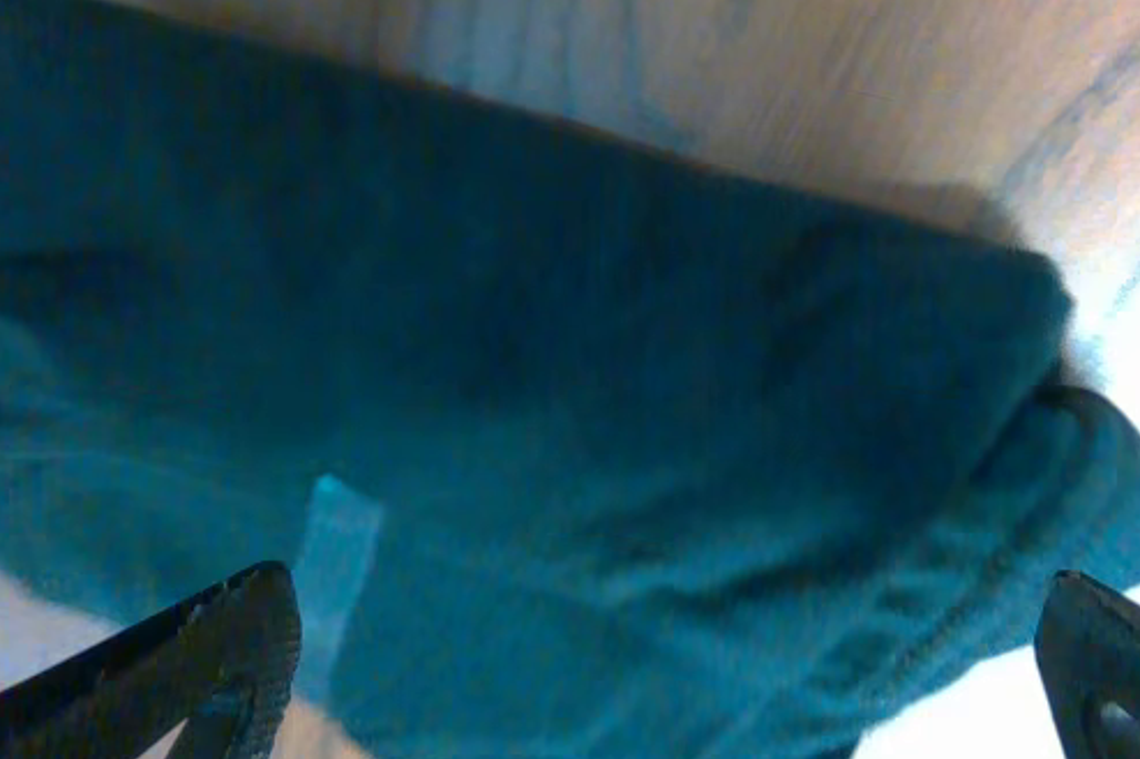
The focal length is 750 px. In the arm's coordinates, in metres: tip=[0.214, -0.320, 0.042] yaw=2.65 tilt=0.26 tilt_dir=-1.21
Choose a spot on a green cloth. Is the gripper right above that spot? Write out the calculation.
Green cloth: pixel (686, 404)
Going straight down, the gripper lands at: (695, 542)
Gap right in the picture ≈ -0.002 m
Gap up in the picture ≈ 0.022 m
Picture right, in the arm's axes = (cos(yaw), sin(yaw)) = (cos(2.65), sin(2.65)) = (-0.882, 0.472)
Picture up, in the arm's axes = (-sin(yaw), cos(yaw)) = (-0.472, -0.882)
Move = gap right * picture right + gap up * picture up = -0.002 * (-0.882, 0.472) + 0.022 * (-0.472, -0.882) = (-0.009, -0.020) m
Target = tip + move = (0.214, -0.320) + (-0.009, -0.020) = (0.205, -0.340) m
Distance to move = sqrt((-0.009)^2 + (-0.020)^2) = 0.022 m
Lined up (within 0.02 m)? 0.022 >= 0.02, so no
